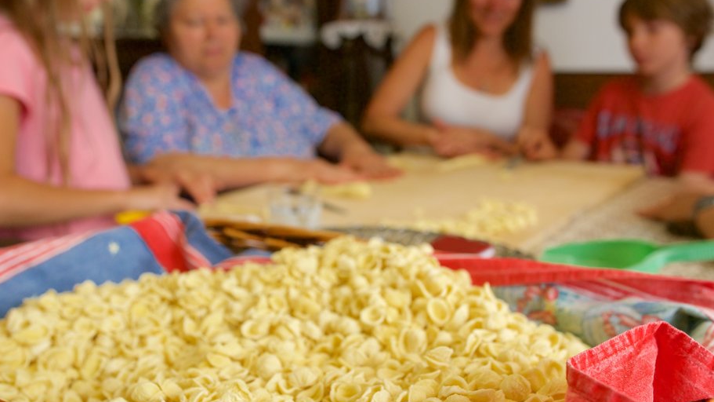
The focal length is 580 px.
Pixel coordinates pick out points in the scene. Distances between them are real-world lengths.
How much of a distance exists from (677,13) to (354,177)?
111 cm

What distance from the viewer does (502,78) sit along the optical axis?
2.28 metres

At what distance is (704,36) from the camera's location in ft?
5.99

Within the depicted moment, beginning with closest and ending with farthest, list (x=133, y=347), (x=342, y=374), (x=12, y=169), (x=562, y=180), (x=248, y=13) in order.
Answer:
(x=342, y=374) → (x=133, y=347) → (x=12, y=169) → (x=562, y=180) → (x=248, y=13)

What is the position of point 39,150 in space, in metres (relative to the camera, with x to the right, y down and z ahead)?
(-0.66, -0.11, 1.20)

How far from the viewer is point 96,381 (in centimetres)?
49

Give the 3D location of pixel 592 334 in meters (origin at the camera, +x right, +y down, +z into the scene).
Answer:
(0.21, 0.12, 0.51)

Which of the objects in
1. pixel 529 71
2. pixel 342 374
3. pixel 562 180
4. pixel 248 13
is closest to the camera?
pixel 342 374

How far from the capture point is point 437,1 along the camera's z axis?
347cm

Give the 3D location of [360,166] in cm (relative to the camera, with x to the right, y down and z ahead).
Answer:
(1, -10, 160)

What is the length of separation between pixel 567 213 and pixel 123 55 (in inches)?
72.3

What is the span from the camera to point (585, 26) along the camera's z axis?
9.68ft

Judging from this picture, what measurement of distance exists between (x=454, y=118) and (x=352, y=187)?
1.12 m

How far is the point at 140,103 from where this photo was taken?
163 centimetres

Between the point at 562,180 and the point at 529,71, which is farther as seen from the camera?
the point at 529,71

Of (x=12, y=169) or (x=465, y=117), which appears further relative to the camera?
(x=465, y=117)

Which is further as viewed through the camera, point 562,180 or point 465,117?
point 465,117

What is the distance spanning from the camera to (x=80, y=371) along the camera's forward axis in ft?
1.64

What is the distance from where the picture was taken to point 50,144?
120 centimetres

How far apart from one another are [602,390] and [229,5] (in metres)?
1.69

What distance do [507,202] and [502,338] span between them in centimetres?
82

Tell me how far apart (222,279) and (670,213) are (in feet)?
2.89

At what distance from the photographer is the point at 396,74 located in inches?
89.7
